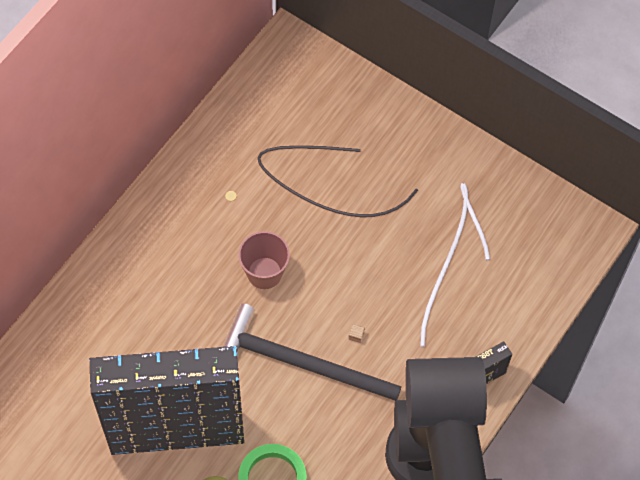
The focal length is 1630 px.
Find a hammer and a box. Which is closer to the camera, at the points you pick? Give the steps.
Hammer: at (303, 358), depth ~ 259.8 cm
Box: at (168, 399), depth ~ 234.4 cm
Compare the depths: 234.4 < 259.8
Answer: box
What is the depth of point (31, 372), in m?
2.608
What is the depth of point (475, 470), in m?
2.195
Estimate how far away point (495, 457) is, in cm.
349.1
